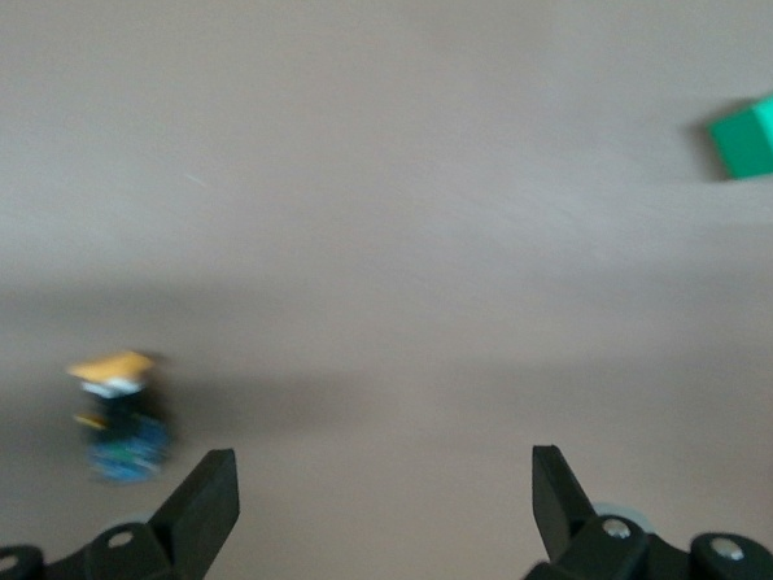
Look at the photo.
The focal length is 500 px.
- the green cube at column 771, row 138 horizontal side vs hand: right
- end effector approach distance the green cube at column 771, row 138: 18.7 centimeters
